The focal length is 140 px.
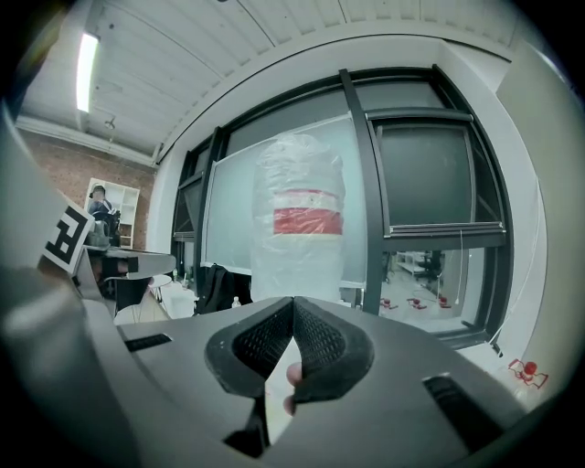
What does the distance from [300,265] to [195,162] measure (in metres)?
2.602

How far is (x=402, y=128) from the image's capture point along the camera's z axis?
2.176ft

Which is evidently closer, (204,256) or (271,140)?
(271,140)

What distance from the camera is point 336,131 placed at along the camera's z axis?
2.846 feet

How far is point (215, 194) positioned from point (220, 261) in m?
0.754

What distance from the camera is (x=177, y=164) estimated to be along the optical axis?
1.740 m

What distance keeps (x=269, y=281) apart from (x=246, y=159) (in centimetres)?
132.5

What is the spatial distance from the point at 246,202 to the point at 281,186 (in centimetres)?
97.7

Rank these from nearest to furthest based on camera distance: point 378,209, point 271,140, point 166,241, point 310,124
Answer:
point 378,209, point 310,124, point 271,140, point 166,241

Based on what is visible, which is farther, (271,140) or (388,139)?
(271,140)

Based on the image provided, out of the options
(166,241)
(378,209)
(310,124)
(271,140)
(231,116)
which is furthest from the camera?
(166,241)

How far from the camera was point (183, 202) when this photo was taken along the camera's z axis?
174.7 centimetres

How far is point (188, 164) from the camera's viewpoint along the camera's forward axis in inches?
73.44

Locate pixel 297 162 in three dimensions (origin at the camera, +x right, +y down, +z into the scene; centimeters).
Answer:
(0.8, -15.6, 29.2)

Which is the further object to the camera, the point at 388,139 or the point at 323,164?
the point at 388,139

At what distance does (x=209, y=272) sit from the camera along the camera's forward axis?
1.105 meters

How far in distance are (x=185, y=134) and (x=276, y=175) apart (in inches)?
94.09

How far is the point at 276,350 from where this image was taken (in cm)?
8.2

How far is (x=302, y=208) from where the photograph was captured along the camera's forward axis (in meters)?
0.295

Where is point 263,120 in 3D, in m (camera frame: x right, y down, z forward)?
(-0.341, -1.248, 1.292)

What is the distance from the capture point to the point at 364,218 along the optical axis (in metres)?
0.764

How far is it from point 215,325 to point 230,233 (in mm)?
1304

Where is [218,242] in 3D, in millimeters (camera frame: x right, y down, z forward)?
(-768, 115, 1314)
